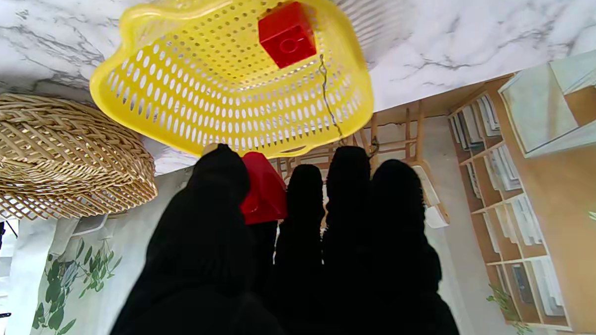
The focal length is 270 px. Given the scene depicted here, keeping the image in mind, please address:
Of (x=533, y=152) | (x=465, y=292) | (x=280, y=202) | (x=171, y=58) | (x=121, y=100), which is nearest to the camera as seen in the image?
(x=280, y=202)

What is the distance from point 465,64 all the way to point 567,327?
0.558m

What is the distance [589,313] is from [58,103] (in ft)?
2.805

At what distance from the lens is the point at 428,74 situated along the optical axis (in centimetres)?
28.9

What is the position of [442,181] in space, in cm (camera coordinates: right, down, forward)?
(33.8, 3.4, 64.4)

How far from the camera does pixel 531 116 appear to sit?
2.101 feet

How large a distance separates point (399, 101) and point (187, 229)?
0.319 meters

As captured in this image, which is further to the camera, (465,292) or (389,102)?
(465,292)

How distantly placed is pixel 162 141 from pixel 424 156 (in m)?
0.619

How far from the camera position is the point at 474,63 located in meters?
0.280

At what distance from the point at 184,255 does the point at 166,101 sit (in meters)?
0.186

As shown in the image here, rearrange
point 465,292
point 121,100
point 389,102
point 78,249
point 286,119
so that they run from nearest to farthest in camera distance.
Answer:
1. point 121,100
2. point 286,119
3. point 389,102
4. point 465,292
5. point 78,249

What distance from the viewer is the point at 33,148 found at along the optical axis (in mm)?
217

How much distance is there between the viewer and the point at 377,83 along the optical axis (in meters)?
0.295

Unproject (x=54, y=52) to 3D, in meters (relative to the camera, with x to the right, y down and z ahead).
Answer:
(-0.191, -0.090, 0.205)

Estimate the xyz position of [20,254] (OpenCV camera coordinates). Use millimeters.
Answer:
(-2059, 643, 1854)

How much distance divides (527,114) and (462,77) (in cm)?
49.6

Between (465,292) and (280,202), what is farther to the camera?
(465,292)

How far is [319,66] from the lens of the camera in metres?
0.240

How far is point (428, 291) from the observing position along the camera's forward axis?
0.309ft

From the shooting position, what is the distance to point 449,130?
682mm

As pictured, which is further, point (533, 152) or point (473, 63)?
point (533, 152)

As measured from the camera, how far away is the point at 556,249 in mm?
527
